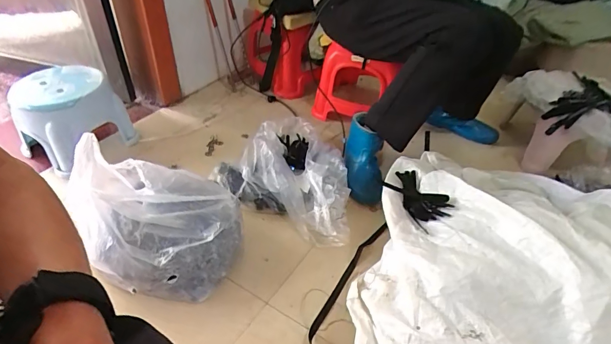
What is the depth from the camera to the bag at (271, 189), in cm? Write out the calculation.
Opposite edges: (243, 150), (349, 232)
Actual span across the line of sight ≈ 35.0 cm
Apparent span = √((349 - 243)² + (232 - 150)²) = 134 px
Focal length ≈ 390 px
Distance = focal length × actual span / apparent span = 390 × 35.0 / 134 = 101.9 cm
